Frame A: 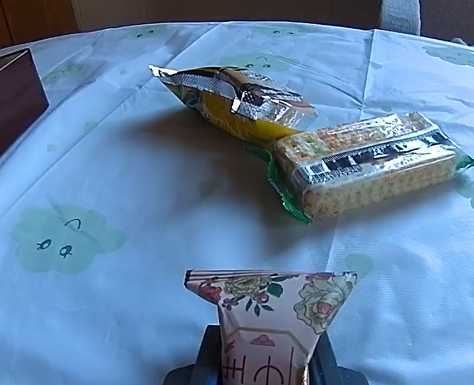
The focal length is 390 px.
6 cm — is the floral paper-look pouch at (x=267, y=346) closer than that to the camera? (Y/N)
N
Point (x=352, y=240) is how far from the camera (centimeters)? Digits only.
15.4
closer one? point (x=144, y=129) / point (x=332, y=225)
point (x=332, y=225)
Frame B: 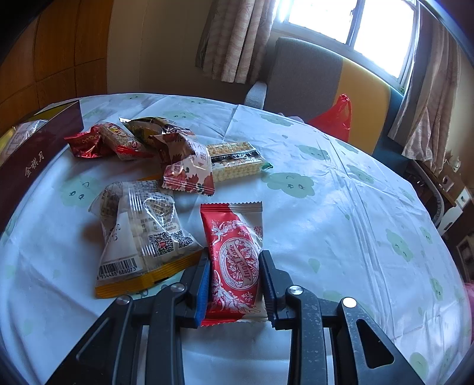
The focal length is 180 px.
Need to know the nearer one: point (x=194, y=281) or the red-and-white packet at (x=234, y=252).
point (x=194, y=281)
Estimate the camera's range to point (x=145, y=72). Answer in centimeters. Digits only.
103.8
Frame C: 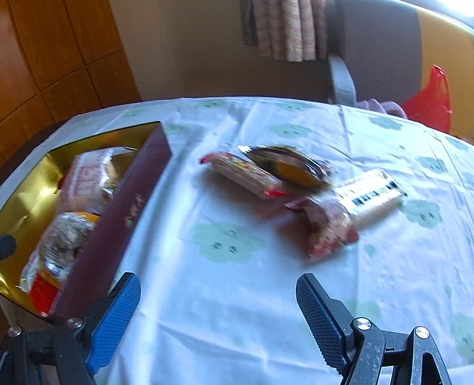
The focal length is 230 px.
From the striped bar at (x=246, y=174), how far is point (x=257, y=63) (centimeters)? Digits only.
122.4
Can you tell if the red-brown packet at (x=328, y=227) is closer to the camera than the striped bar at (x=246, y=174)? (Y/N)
Y
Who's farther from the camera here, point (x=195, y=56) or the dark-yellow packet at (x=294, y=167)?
point (x=195, y=56)
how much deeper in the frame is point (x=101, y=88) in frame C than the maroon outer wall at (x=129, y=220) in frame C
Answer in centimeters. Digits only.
109.6
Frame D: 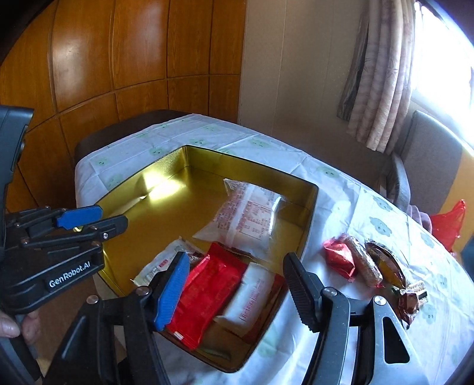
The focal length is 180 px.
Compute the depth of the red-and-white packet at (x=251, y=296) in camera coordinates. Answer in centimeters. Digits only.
16.9
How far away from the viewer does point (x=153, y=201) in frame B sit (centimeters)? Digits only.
10.8
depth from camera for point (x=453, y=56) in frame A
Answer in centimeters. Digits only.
31.4
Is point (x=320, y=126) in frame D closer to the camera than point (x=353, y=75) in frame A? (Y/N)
N
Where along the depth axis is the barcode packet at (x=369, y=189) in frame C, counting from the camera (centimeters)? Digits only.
21.8
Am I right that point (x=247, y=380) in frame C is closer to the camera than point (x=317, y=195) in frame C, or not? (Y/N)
Y
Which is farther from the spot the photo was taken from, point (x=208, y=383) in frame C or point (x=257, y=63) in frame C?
point (x=257, y=63) in frame C
